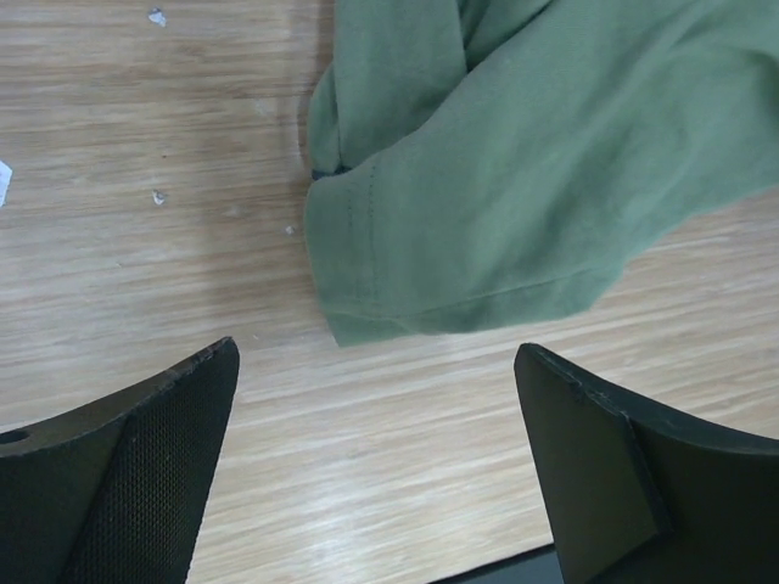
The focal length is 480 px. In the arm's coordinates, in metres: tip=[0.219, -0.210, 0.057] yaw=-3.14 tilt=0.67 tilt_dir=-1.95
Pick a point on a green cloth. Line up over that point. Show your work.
Green cloth: at (523, 140)
Going straight down, the gripper lands at: (359, 326)
Gap right in the picture: about 0.047 m
Gap up in the picture: about 0.064 m
Picture right, in the arm's axes = (cos(yaw), sin(yaw)) = (cos(-3.14), sin(-3.14)) = (-1.000, -0.002)
Picture up, in the arm's axes = (-sin(yaw), cos(yaw)) = (0.002, -1.000)
Move = gap right * picture right + gap up * picture up = 0.047 * (-1.000, -0.002) + 0.064 * (0.002, -1.000) = (-0.047, -0.064) m
New position = tip + move = (0.219, -0.210) + (-0.047, -0.064) = (0.172, -0.274) m
Length of the move = sqrt((-0.047)^2 + (-0.064)^2) = 0.079 m
Lined up before the move (within 0.02 m)? 0.079 >= 0.02, so no
